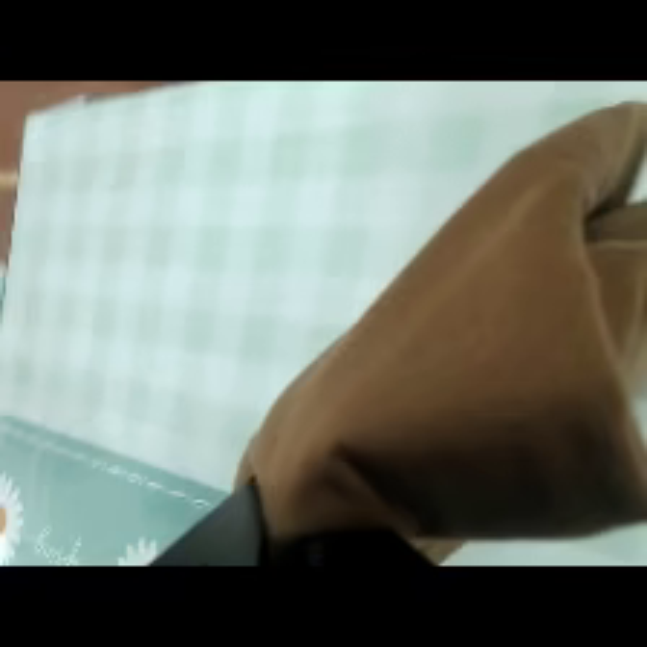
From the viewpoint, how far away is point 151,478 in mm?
675

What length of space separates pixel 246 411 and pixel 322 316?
0.117 meters

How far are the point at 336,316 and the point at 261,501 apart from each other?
14.69 inches

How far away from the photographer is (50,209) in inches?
32.13

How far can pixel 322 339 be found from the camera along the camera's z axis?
0.540 metres

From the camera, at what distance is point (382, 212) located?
19.75 inches

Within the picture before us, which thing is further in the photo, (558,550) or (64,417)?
(64,417)

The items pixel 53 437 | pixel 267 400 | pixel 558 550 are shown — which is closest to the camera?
pixel 558 550

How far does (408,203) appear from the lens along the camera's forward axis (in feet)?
1.597

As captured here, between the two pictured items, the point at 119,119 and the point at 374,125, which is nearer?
the point at 374,125

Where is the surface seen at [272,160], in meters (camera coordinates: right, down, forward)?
(-0.007, -0.174, 0.578)

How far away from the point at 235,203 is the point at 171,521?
31.4 cm

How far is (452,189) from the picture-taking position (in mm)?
464

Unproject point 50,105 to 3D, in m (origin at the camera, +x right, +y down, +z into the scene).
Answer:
(-0.286, -0.316, 0.825)

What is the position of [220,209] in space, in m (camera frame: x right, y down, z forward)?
(-0.056, -0.141, 0.620)

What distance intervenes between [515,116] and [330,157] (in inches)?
6.01

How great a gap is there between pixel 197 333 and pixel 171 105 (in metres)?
0.236

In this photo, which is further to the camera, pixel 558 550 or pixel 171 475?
pixel 171 475

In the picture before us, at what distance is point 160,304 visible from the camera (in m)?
0.675

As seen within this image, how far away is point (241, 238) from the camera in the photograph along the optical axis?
1.972 feet

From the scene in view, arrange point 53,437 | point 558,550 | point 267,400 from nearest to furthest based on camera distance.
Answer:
point 558,550 < point 267,400 < point 53,437

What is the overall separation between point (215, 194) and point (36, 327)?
1.111 ft

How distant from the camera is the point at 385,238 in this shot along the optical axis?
1.640 feet
